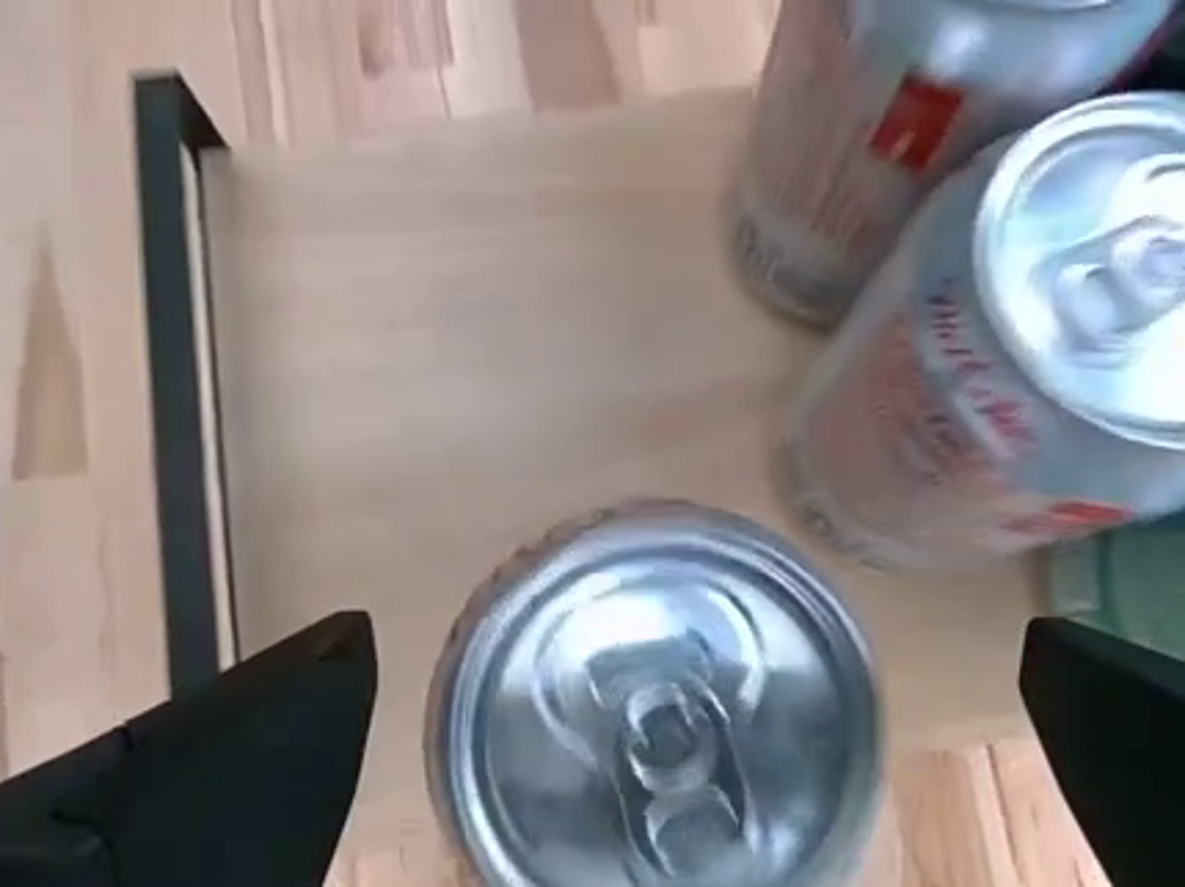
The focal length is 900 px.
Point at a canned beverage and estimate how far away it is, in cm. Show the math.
Position in the image: (1106, 320)
Edge pixels: (972, 165), (1135, 518)
Span in the image = √((1135 - 972)² + (518 - 165)²) = 389 px
True span ≈ 5.8 cm
Depth = focal length × true span / span in the image = 900 × 5.8 / 389 = 13.4 cm
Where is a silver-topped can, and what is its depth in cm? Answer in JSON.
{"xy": [899, 81], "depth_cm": 15.0}
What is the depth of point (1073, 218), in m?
0.128
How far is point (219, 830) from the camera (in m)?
0.072
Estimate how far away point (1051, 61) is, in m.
0.134
